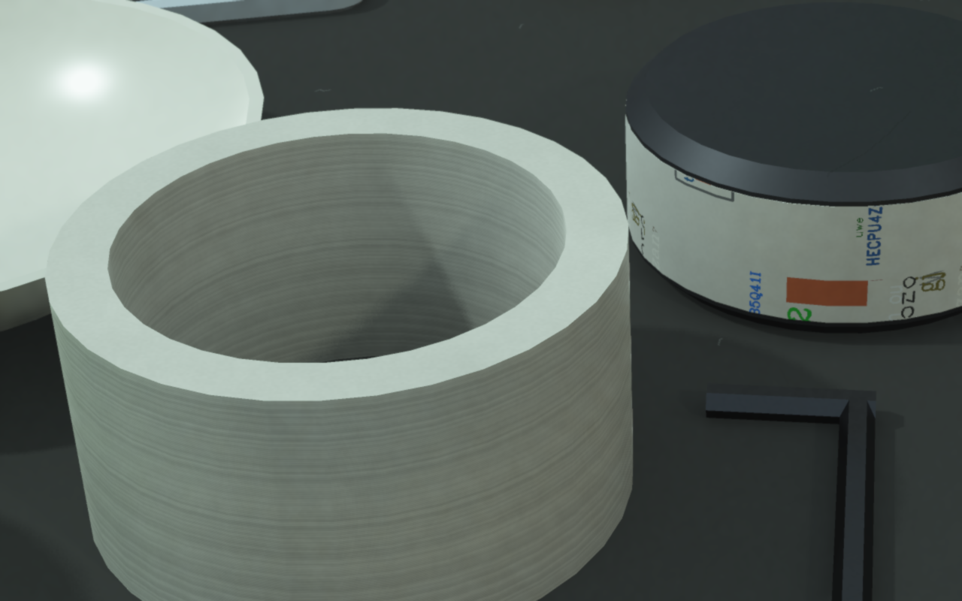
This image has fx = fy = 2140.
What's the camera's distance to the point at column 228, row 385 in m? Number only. 0.319
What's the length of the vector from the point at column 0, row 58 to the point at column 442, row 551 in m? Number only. 0.219
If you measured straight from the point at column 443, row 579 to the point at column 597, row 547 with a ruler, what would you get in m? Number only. 0.033
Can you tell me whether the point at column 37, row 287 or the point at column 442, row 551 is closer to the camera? point at column 442, row 551
